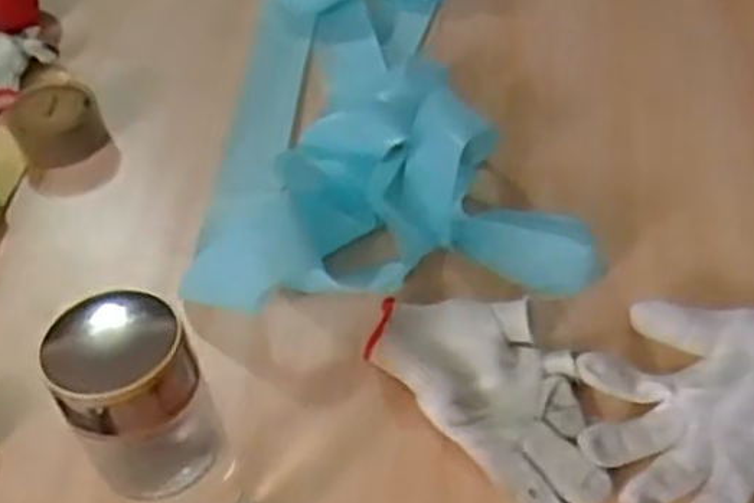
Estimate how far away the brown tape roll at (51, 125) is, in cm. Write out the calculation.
Edge pixels: (11, 135), (97, 101)
Real span ≈ 7.9 cm
Span in pixels = √((97 - 11)² + (135 - 101)²) = 92 px
Focal length ≈ 970 px
Depth = focal length × real span / span in pixels = 970 × 7.9 / 92 = 83.3 cm
